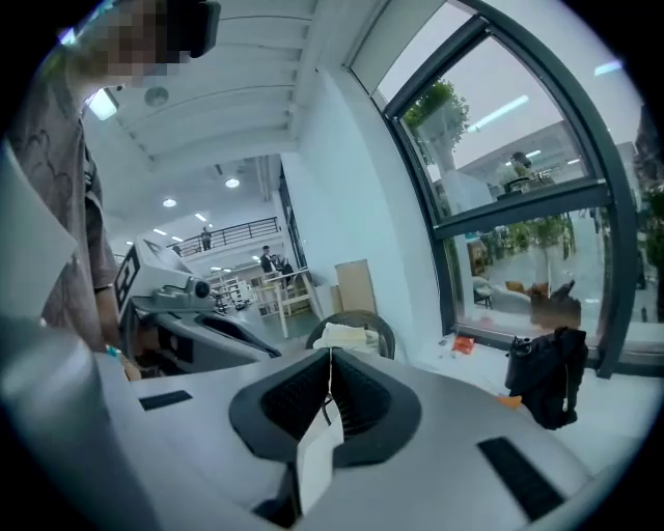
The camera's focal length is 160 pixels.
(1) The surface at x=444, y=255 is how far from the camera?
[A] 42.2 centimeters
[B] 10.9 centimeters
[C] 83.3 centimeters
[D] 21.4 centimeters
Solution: [C]
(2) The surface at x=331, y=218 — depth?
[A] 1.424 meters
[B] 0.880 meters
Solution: [A]
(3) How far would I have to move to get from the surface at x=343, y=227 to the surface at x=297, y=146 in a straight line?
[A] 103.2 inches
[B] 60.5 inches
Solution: [B]
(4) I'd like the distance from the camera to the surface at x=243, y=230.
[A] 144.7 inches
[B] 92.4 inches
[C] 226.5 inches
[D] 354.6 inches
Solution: [C]
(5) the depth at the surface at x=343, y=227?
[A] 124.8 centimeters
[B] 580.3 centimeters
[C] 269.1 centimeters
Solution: [A]
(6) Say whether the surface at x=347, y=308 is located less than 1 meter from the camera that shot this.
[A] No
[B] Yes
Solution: [A]
